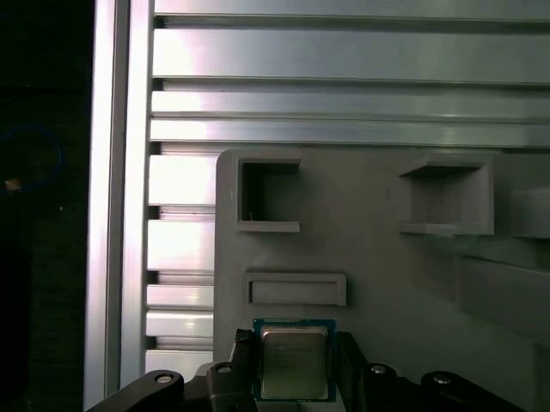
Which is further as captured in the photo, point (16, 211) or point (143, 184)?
point (16, 211)

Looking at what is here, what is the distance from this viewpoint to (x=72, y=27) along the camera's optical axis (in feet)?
3.53

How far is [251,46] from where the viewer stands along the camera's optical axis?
0.21 m

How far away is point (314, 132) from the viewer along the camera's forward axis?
0.21m

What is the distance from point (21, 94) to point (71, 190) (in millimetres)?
343

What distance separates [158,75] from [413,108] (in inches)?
6.31

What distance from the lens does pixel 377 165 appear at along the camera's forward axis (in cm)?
20.2

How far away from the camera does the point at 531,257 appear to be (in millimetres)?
201

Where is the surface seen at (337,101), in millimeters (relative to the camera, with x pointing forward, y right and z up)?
(211, 38, 67)

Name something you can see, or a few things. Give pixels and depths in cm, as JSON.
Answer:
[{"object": "cpu", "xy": [292, 365], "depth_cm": 14.6}, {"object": "grey plastic fixture plate", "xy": [378, 267], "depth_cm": 20.0}]

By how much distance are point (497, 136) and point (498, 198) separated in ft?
0.13

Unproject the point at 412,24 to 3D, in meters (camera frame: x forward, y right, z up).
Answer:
(0.213, 0.087, 0.118)

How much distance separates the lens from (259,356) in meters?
0.14

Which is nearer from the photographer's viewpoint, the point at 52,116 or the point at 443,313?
the point at 443,313

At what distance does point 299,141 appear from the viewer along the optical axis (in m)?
0.21

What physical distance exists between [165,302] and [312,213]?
10.5cm

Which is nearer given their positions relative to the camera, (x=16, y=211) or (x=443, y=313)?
(x=443, y=313)

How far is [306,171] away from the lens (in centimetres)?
20.2
